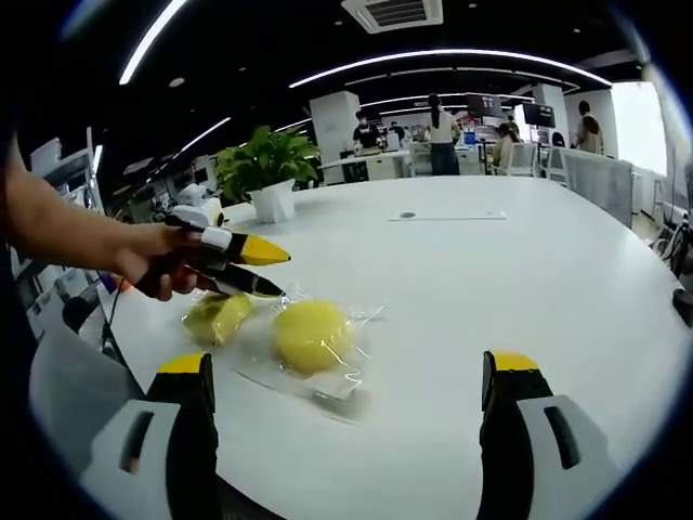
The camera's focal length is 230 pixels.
Please tell me the depth of pixel <217, 246> as seen from the camera.
19.8cm
Next: depth of pixel <416, 114> minus depth of pixel <318, 228>.
439.8cm
Estimate the camera's range to pixel <479, 155>.
250.6cm
What's the depth of pixel <164, 304> in this frame?
38.3cm
